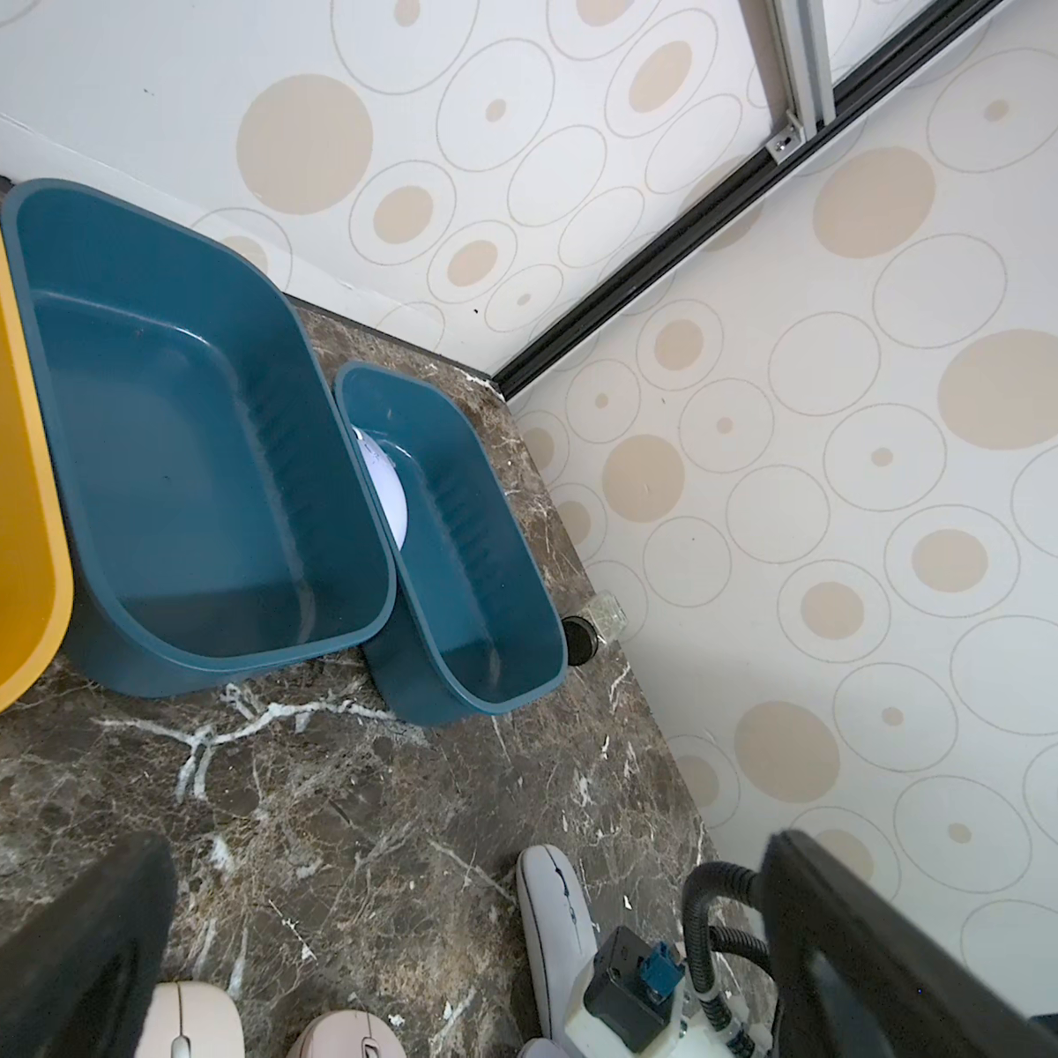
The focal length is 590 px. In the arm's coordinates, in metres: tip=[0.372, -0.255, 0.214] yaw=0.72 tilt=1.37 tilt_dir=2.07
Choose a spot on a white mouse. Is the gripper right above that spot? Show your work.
White mouse: at (547, 918)
Where the gripper would land: (6, 1027)
Offset right in the picture ≈ 0.266 m
Offset up in the picture ≈ 0.076 m
Picture right, in the arm's axes = (cos(yaw), sin(yaw)) = (cos(0.72), sin(0.72)) = (0.752, 0.659)
Picture up, in the arm's axes = (-sin(yaw), cos(yaw)) = (-0.659, 0.752)
Move = offset right * picture right + offset up * picture up = 0.266 * (0.752, 0.659) + 0.076 * (-0.659, 0.752) = (0.150, 0.232) m
Target = tip + move = (0.372, -0.255) + (0.150, 0.232) = (0.522, -0.023) m
Length of the move = sqrt(0.150^2 + 0.232^2) = 0.276 m
Lined up (within 0.02 m)? 0.276 >= 0.02, so no
